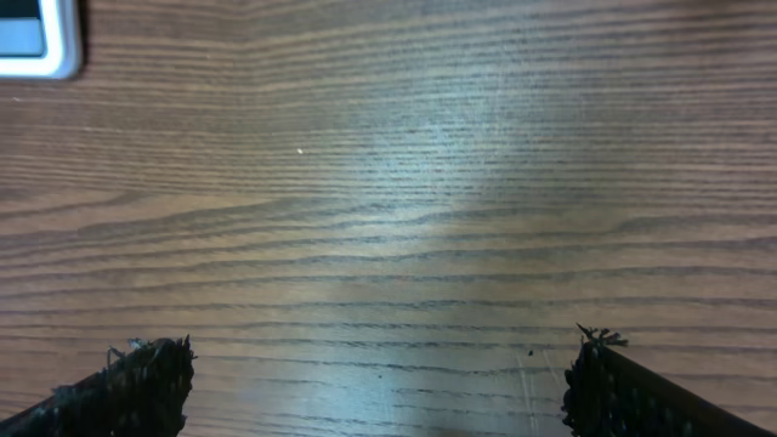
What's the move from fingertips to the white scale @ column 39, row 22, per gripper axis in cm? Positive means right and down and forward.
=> -15.7, -7.8, 12.4
